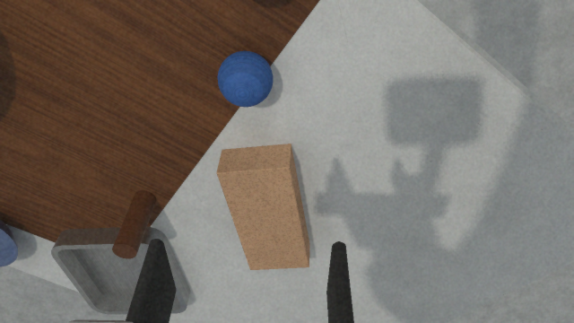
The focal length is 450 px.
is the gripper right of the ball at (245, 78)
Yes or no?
Yes
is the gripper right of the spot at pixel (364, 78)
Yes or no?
No
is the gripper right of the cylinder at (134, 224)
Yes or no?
Yes
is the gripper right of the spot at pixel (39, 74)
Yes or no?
Yes
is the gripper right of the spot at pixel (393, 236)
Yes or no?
No
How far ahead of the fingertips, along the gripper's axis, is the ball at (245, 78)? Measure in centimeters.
Approx. 19.4 centimeters.
